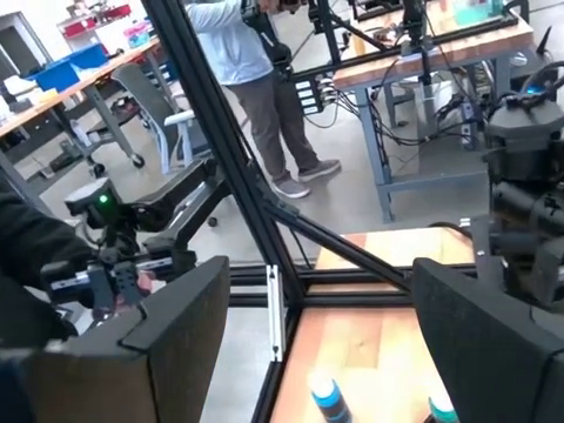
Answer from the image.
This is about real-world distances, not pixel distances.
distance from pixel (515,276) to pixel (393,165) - 64 in
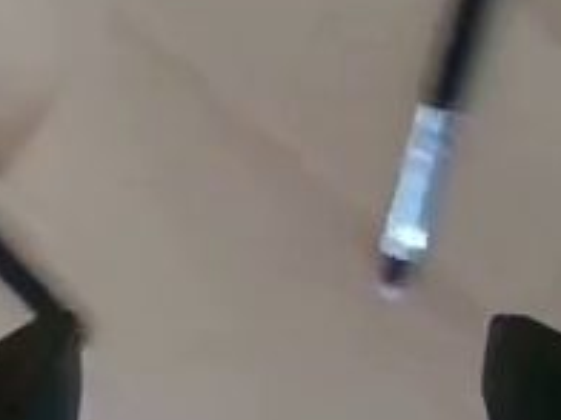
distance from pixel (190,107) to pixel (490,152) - 2 in
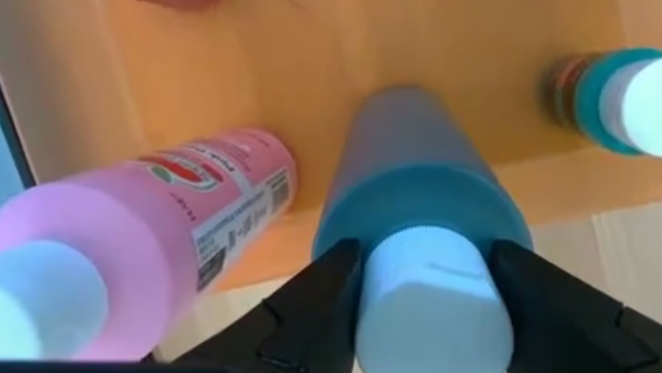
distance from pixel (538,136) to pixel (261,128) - 5 in
